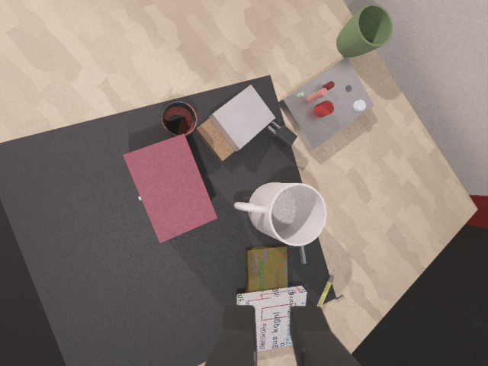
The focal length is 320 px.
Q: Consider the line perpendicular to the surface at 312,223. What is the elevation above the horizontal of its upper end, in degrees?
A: 0°
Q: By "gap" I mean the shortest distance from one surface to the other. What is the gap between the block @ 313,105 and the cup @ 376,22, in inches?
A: 0.3 inches
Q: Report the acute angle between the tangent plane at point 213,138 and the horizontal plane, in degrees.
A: 0°
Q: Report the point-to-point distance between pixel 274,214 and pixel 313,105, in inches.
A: 7.6 inches
